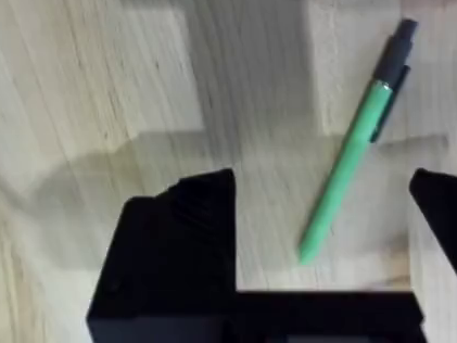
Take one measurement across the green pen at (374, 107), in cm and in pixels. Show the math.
Physical size: about 14.6 cm
Edges: (305, 263), (414, 20)
Apparent size = sqrt((414 - 305)^2 + (263 - 20)^2) = 266 px
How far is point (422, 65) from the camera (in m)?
0.209
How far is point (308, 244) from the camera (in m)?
0.232
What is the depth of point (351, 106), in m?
0.213
